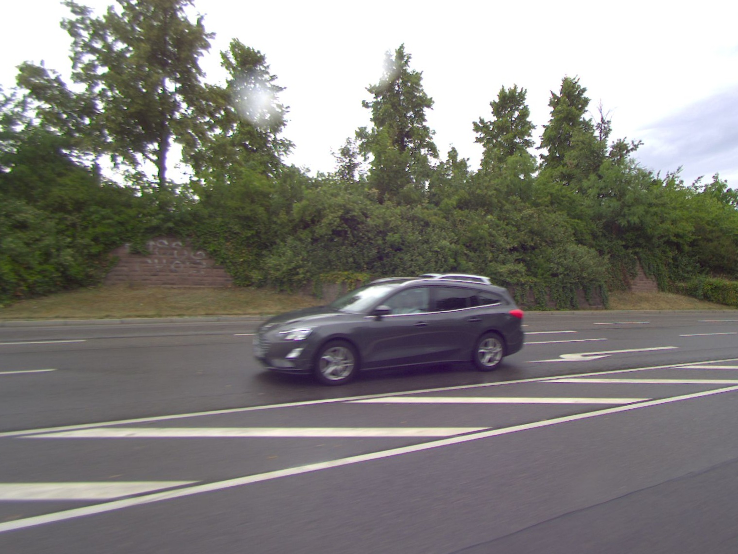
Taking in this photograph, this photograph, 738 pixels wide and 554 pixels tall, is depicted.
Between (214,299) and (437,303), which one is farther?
(214,299)

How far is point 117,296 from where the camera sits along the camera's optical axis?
16287 mm

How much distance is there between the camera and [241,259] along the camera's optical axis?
64.0ft

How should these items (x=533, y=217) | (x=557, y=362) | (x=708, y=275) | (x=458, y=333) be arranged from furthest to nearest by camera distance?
(x=708, y=275)
(x=533, y=217)
(x=557, y=362)
(x=458, y=333)

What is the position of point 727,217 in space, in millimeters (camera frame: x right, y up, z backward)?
(23725, 3819, -29964)

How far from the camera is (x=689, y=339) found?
11582mm

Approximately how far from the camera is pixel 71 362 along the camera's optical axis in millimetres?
8124

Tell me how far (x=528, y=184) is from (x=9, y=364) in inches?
842

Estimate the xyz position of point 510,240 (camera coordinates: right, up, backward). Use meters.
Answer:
(6.21, 1.53, -20.63)

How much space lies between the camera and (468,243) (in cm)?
2008

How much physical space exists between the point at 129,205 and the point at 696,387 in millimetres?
18601

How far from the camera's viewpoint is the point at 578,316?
1769cm

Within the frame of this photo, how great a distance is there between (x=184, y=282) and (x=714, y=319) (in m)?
20.6

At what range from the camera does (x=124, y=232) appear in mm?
18051

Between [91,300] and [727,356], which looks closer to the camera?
[727,356]

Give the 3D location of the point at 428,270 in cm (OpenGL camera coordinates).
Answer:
(234, 23, -1848)

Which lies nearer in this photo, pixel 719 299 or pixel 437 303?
pixel 437 303

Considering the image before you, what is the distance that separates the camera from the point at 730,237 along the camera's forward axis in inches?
1163

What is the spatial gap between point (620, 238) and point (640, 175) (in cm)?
414

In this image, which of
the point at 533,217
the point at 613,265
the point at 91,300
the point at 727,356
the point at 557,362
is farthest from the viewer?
the point at 613,265

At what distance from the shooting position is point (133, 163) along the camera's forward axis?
21.8m

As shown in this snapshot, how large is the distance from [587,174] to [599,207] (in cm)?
181

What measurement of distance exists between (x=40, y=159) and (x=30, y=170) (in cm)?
49
